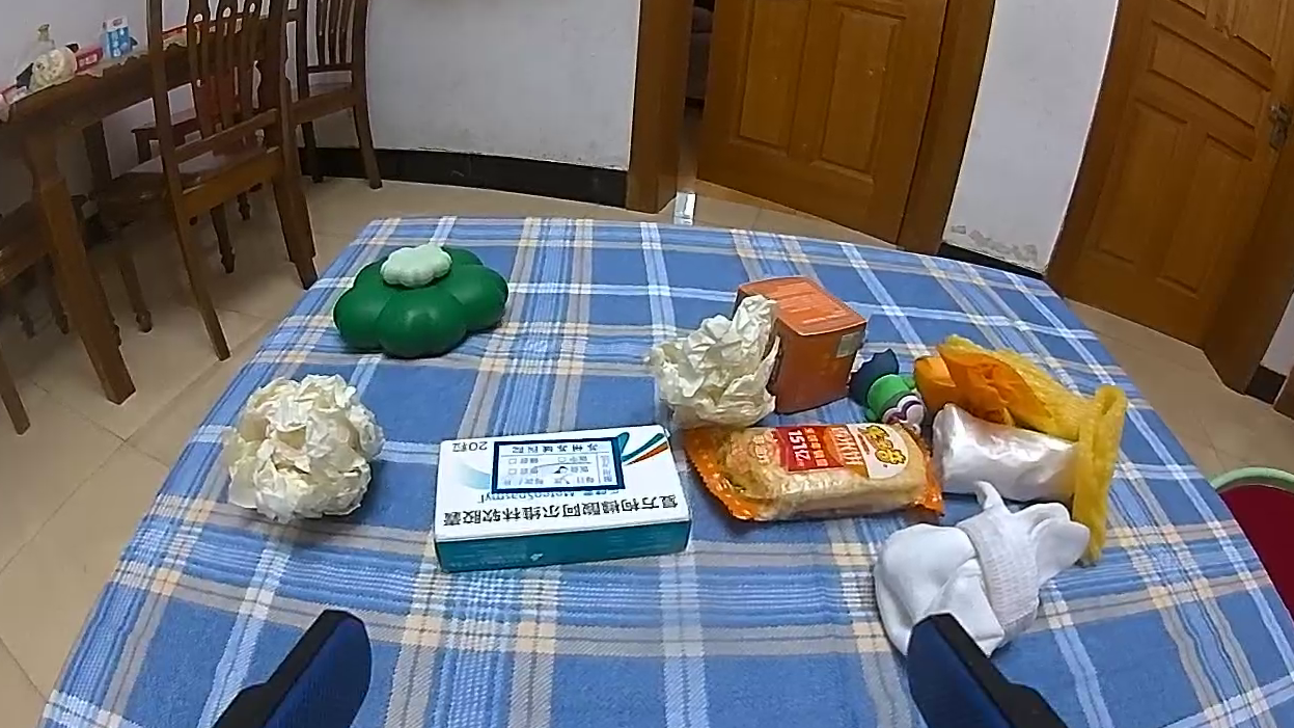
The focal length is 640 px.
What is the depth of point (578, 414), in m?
0.288
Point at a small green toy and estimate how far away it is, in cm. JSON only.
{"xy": [411, 305], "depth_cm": 30.6}
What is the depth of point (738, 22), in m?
1.833
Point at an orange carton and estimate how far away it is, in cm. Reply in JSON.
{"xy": [820, 333], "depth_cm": 27.3}
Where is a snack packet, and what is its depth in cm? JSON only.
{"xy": [768, 474], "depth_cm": 24.0}
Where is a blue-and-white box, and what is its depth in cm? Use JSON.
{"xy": [578, 492], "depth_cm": 22.5}
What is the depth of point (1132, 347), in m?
1.628
